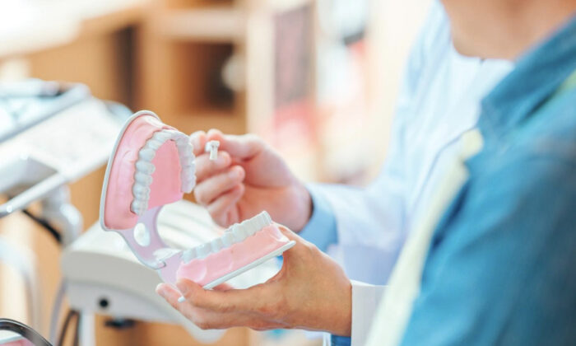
### Distance of the dental implant model at (164, 183) from the lens (meters)? Format: JSON
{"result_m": 1.157}

### I'm about to grab the dental implant model at (164, 183). How wide is it (meters)? Format: JSON
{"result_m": 0.123}

